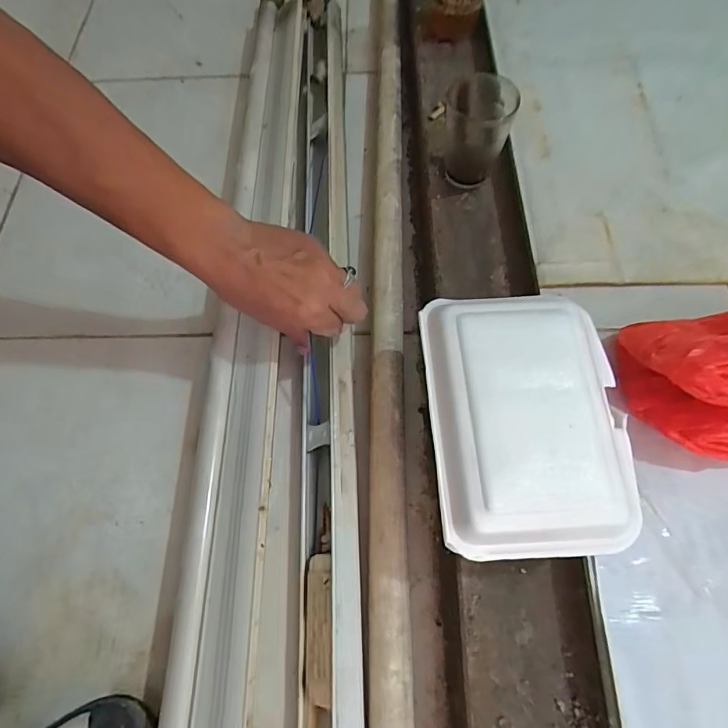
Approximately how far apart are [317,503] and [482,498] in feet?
0.507

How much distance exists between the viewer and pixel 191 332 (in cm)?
47.8

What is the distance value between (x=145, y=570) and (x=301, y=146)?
0.541 metres

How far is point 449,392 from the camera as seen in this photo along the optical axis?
1.027 feet

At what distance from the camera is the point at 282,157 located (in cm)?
53.3

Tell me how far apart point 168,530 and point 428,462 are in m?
0.234

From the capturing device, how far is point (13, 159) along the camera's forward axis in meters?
0.273

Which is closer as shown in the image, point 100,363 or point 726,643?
point 726,643

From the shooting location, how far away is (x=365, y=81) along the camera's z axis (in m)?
0.606

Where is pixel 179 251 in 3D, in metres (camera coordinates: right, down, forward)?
(-0.128, -0.078, 0.320)

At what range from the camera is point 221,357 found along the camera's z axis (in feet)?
1.375

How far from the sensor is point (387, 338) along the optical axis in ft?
1.393

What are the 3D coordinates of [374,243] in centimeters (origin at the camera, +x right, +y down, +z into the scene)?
(1.1, -12.6, 48.3)

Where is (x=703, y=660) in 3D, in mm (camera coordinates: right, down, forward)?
(254, 222, 346)

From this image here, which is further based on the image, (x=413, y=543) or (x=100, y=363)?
(x=100, y=363)

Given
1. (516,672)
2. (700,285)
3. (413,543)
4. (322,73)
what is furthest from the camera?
(322,73)

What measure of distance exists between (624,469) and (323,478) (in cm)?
22.3

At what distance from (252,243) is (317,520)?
22.6 cm

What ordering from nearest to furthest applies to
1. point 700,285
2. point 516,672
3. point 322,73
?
1. point 516,672
2. point 700,285
3. point 322,73

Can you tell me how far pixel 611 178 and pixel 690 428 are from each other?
1.000 feet

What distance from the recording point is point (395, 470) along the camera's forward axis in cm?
37.9

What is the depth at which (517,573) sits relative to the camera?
350 mm

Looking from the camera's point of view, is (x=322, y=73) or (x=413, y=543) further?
(x=322, y=73)
